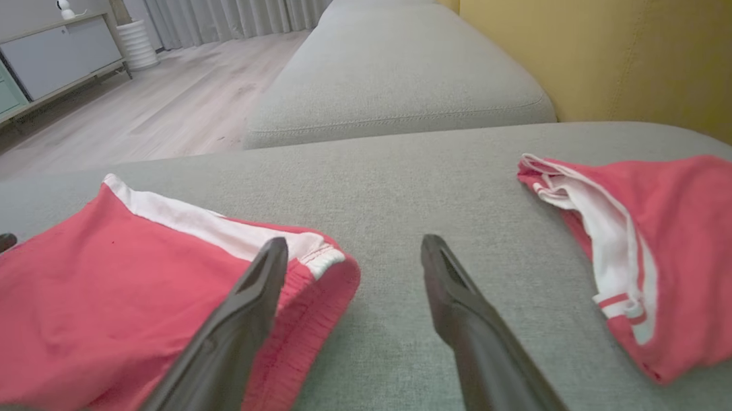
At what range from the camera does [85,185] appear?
38.7cm

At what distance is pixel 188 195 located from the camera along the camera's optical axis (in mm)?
326

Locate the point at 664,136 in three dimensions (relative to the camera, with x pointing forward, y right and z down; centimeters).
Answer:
(37.1, 32.6, -7.5)

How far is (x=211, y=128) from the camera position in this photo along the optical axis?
1.50m

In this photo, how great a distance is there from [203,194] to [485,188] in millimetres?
266

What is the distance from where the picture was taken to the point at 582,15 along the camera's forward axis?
1.676 ft

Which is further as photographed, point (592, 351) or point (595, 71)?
point (595, 71)

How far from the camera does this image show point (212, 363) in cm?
6.2

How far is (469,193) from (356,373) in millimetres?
175

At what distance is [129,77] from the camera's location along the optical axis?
2.61 metres

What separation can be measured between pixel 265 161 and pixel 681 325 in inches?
14.21

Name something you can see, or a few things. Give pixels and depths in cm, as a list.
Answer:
- garment (120, 314): 19.1 cm
- yellow backrest (624, 32): 44.6 cm

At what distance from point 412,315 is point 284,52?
280.3 cm

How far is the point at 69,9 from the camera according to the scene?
2179 mm

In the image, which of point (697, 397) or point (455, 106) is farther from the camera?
point (455, 106)

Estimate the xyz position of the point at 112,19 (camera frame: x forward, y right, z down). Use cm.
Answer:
(237.0, -189.2, -139.7)

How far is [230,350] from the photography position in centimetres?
6.6

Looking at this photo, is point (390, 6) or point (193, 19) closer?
point (390, 6)
